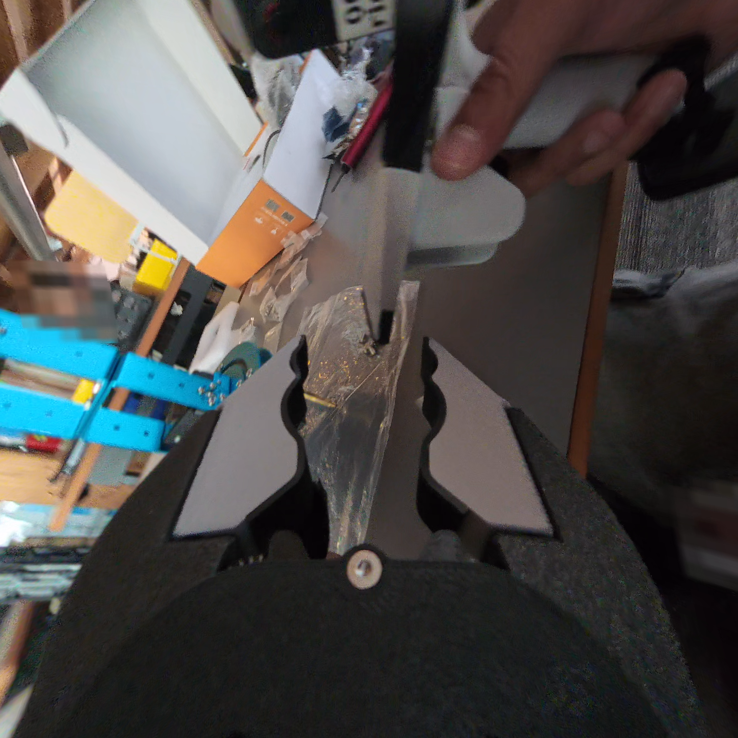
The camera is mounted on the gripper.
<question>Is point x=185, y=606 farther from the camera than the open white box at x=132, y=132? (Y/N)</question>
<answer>N</answer>
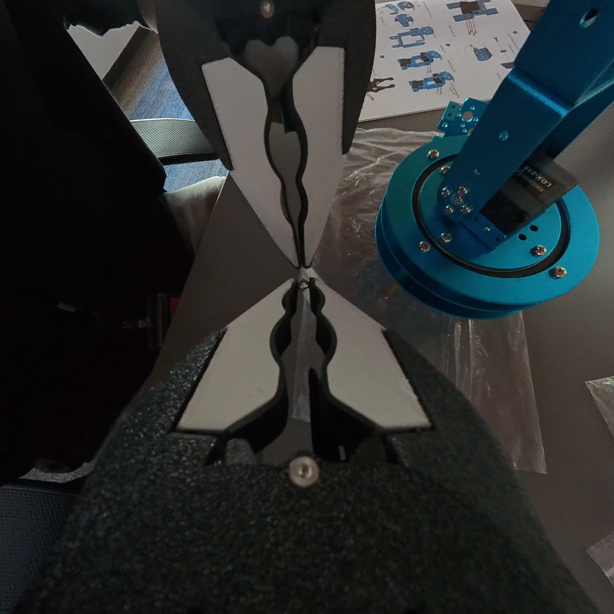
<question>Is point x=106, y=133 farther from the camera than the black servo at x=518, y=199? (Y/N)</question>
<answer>Y</answer>
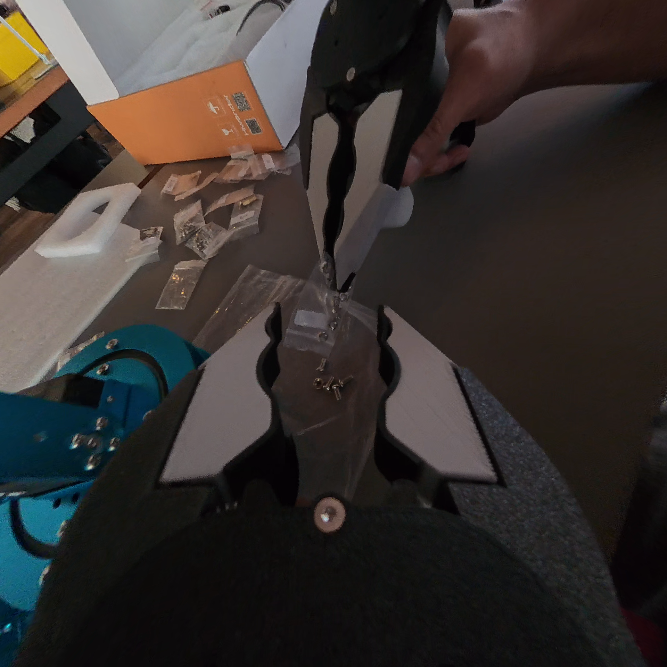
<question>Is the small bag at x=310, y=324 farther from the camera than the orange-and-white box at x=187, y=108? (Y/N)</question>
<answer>N</answer>
